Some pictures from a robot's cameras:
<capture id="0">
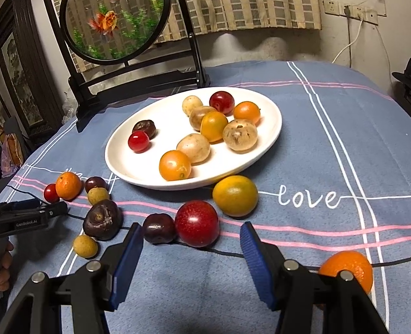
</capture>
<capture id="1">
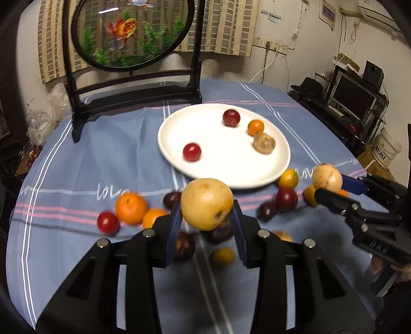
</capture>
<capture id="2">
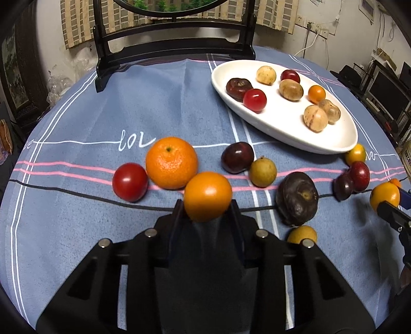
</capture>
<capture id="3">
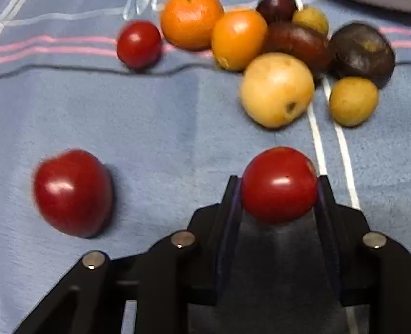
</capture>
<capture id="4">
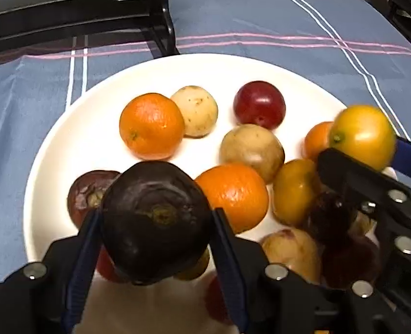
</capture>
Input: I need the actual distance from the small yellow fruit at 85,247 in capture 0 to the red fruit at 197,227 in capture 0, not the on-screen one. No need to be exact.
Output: 12 cm
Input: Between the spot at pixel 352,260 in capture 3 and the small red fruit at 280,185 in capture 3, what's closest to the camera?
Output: the spot at pixel 352,260 in capture 3
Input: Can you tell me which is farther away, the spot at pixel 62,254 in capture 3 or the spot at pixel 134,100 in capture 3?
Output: the spot at pixel 134,100 in capture 3
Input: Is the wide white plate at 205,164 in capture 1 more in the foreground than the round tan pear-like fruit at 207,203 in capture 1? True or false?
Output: false
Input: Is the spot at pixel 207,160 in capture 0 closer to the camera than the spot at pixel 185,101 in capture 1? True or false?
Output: true
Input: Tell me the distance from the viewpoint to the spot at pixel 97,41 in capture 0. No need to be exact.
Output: 37 cm
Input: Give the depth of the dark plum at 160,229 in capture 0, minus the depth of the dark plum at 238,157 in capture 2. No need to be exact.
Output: 3 cm
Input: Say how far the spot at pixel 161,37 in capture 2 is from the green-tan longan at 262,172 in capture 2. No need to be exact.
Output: 102 cm
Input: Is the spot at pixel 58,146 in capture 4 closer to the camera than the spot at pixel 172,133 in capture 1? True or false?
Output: true
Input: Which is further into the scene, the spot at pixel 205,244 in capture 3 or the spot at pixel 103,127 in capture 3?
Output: the spot at pixel 103,127 in capture 3
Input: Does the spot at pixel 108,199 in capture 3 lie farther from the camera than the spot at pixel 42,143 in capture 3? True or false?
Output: false
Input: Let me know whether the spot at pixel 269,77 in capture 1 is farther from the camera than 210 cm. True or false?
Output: false
